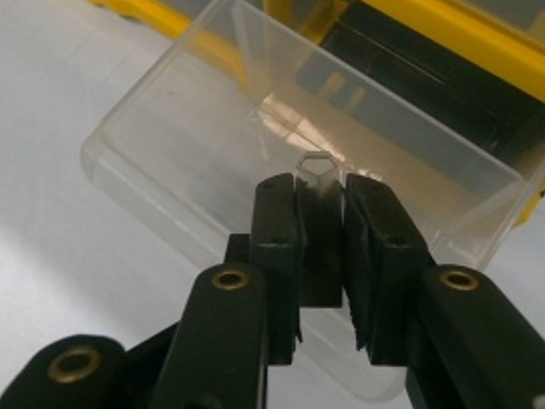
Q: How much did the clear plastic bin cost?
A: Can't tell from the photo.
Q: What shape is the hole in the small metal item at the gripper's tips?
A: The hole is hexagonal.
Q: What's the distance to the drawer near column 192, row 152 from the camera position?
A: Approximately 9.6 inches.
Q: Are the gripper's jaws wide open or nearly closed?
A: Nearly closed.
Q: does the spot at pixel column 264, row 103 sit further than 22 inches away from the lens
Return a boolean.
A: False
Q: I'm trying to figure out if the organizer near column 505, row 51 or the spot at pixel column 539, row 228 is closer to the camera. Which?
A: The organizer near column 505, row 51.
